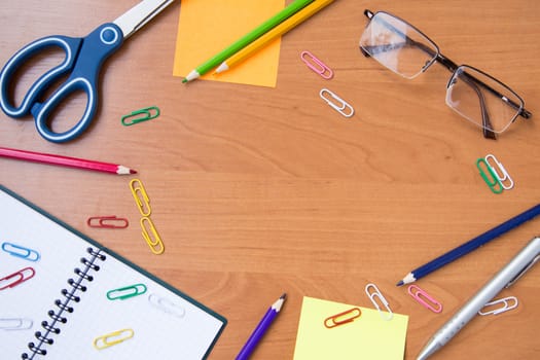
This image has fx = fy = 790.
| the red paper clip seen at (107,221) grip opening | 0.008 meters |
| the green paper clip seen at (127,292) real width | 0.008 meters |
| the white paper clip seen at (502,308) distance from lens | 0.558 meters |
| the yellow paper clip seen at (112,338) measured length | 0.029 meters |
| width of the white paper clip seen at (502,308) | 0.009 meters |
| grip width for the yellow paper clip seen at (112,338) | 0.008 meters |
